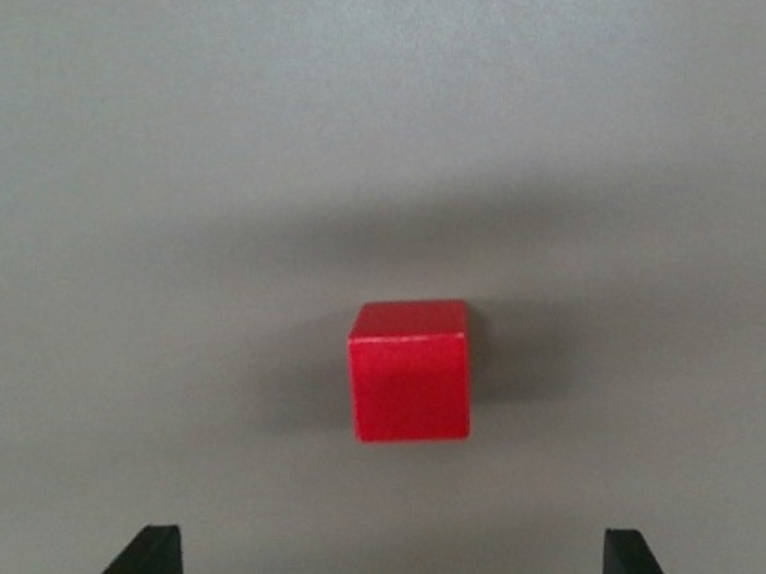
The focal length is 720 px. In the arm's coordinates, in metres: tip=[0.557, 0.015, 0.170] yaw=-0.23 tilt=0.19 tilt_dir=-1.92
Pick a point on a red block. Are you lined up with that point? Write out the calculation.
Red block: at (407, 344)
Where the gripper would land: (421, 338)
Gap right in the image ~ -0.006 m
Gap up in the image ~ -0.002 m
Image right, in the arm's axes = (cos(yaw), sin(yaw)) = (cos(-0.23), sin(-0.23)) = (0.974, -0.228)
Image up, in the arm's axes = (-sin(yaw), cos(yaw)) = (0.228, 0.974)
Move = gap right * image right + gap up * image up = -0.006 * (0.974, -0.228) + (-0.002) * (0.228, 0.974) = (-0.006, -0.001) m
Goal = tip + move = (0.557, 0.015) + (-0.006, -0.001) = (0.551, 0.014) m
Distance to move = sqrt((-0.006)**2 + (-0.001)**2) = 0.006 m
Lined up (within 0.02 m)? 0.006 < 0.02, so yes
